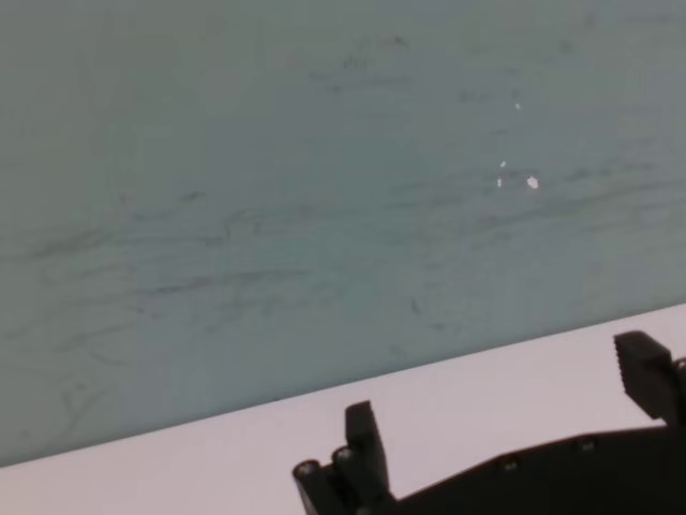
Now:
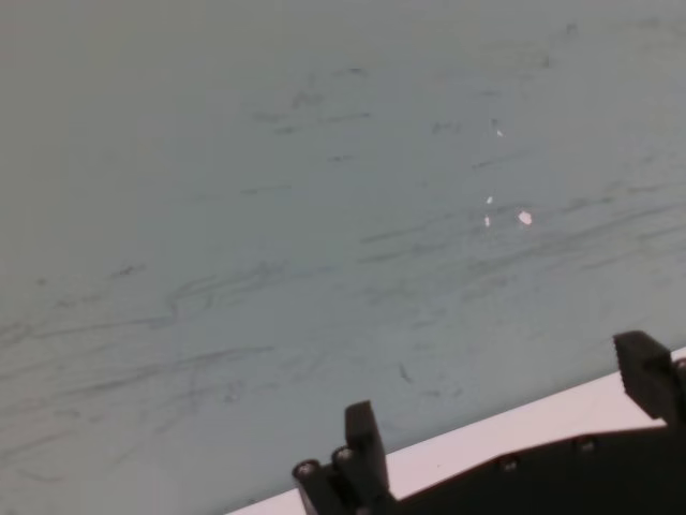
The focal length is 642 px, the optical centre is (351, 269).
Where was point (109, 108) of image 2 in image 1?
[189, 57]
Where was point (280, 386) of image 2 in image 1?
[308, 306]
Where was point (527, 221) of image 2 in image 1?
[534, 186]
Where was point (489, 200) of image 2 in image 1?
[502, 164]
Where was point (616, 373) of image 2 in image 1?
[600, 327]
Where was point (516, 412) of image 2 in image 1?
[507, 350]
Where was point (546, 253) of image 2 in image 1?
[548, 216]
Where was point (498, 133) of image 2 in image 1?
[516, 105]
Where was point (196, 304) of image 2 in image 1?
[245, 229]
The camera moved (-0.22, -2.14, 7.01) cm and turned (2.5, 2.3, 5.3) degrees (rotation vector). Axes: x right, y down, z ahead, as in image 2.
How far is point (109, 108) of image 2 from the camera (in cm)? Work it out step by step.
Same point in image 1: (189, 57)
Lens distortion: small
With the camera's turn undone = (189, 57) rotated by (-2.5, -2.3, -5.3) degrees = (146, 102)
Shift in x = 146 − 109 = 37 px
Pixels from centre = 146 − 351 = -205 px
Depth = (focal length × move right − pixels from centre × move ahead) / shift = (642 × (-0.22) − (-205) × 7.01) / 37 = (-141.24 − (-1437.05)) / 37 = 1295.81 / 37 = 35.0 cm
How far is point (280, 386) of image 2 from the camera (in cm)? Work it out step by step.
Same point in image 1: (308, 306)
Lens distortion: small
With the camera's turn undone = (308, 306) rotated by (-2.5, -2.3, -5.3) degrees = (287, 339)
Shift in y = 339 − 386 = -47 px
Pixels from centre = 339 − 269 = 70 px
Depth = (focal length × move down − pixels from centre × move ahead) / shift = (642 × (-2.14) − 70 × 7.01) / (-47) = (-1373.88 − 490.7) / (-47) = -1864.58 / (-47) = 39.7 cm
